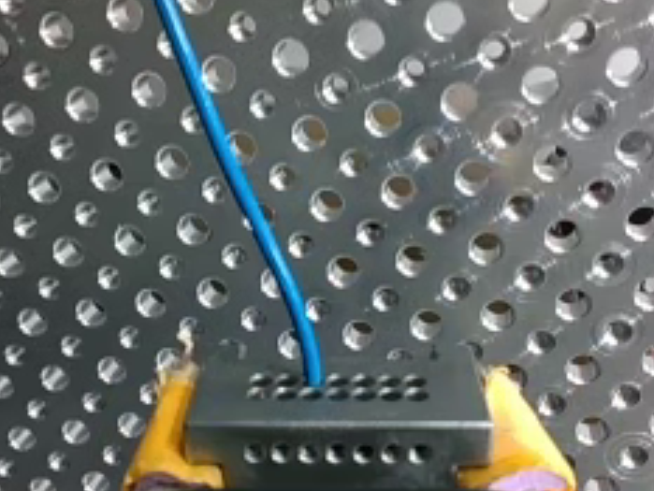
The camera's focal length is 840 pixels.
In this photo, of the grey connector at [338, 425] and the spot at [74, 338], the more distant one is the spot at [74, 338].
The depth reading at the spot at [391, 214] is 23.0 cm.
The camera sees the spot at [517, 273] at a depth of 23.0 cm.
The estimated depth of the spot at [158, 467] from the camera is 11.2 cm.
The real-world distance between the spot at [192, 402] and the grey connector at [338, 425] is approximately 2.1 cm.
